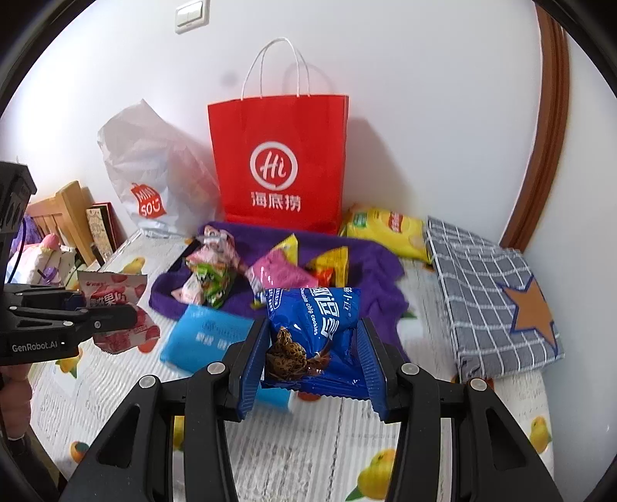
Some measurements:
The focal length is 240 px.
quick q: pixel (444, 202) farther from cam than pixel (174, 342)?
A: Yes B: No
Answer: A
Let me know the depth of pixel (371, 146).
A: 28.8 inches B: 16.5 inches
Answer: B
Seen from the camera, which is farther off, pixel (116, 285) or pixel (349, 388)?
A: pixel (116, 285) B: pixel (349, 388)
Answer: A
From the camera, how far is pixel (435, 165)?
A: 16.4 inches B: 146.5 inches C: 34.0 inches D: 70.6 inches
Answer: A
